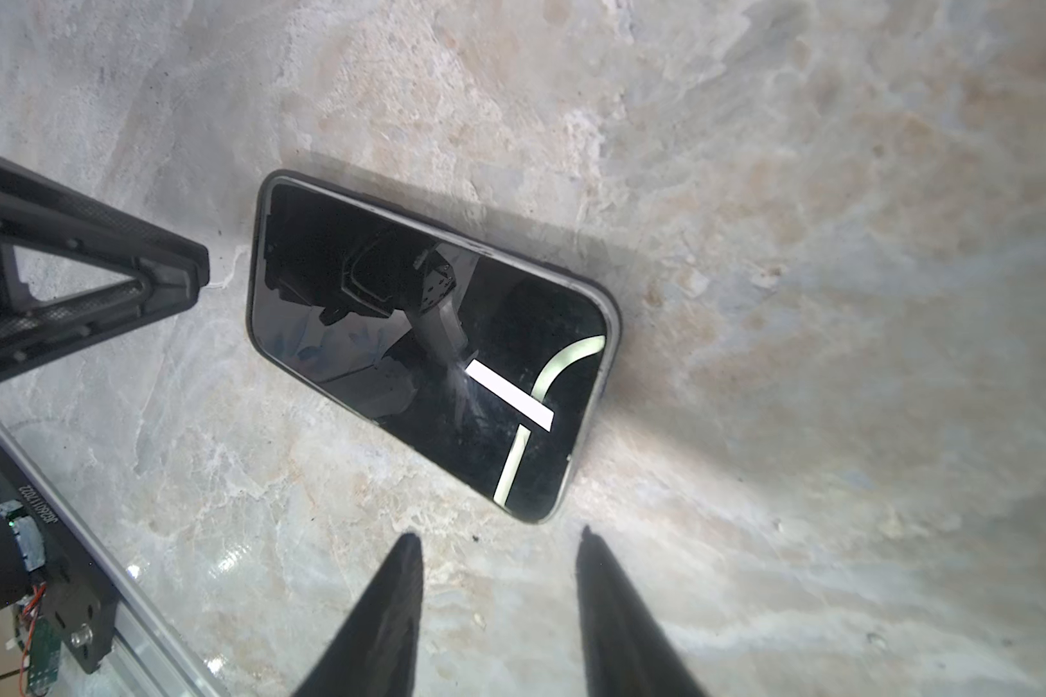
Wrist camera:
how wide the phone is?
71 mm
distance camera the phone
141 mm
